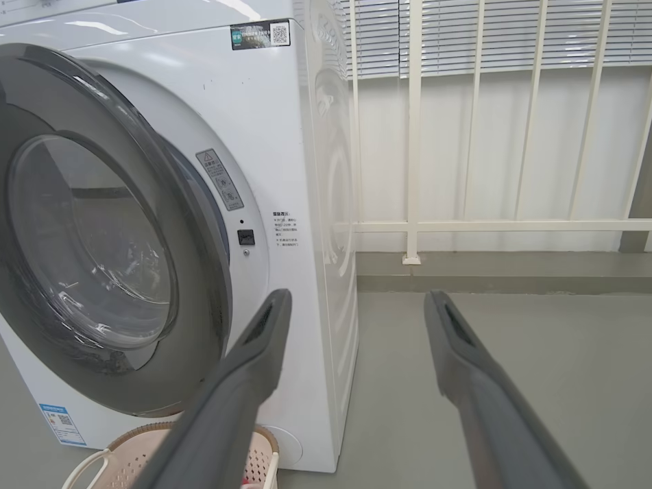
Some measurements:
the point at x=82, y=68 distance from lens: 35 centimeters
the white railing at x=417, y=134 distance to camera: 108 centimeters
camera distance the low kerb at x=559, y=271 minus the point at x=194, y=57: 74 centimeters
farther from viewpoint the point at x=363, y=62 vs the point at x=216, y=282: The point at x=363, y=62
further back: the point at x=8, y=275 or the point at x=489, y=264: The point at x=489, y=264
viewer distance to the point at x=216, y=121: 40 centimeters
